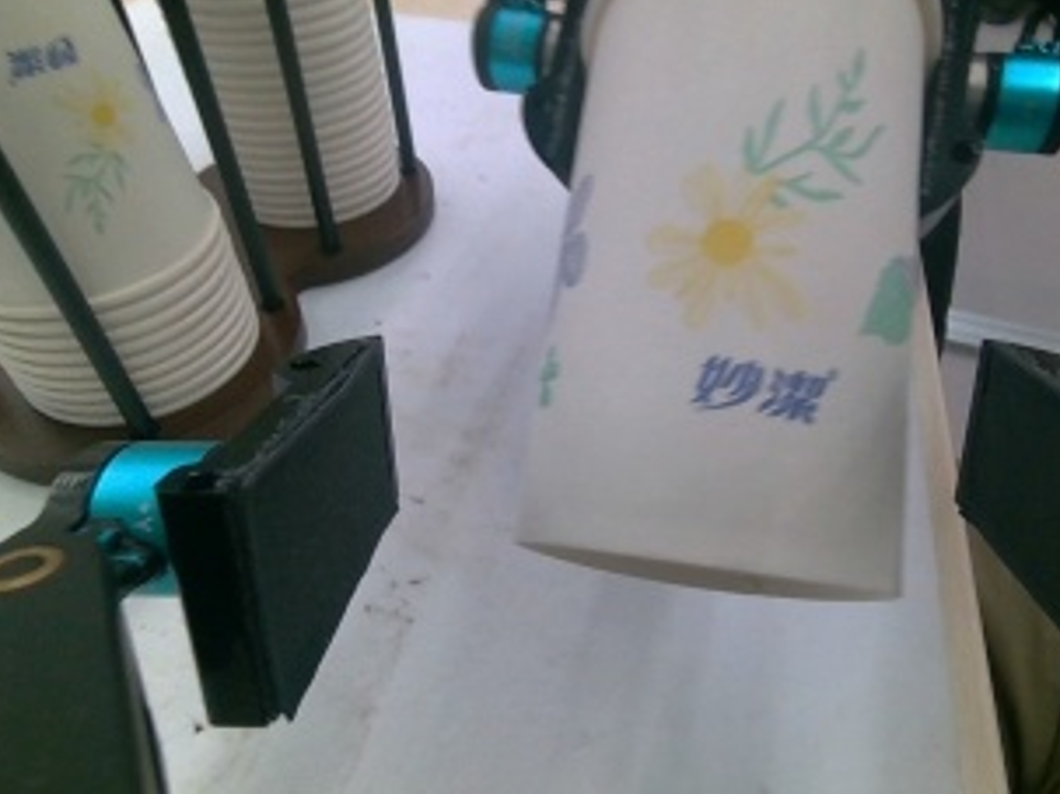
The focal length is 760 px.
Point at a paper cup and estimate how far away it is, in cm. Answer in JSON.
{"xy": [718, 428], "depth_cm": 9.1}
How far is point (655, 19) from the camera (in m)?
0.104
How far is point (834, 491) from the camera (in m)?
0.090
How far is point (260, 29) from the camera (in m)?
0.251
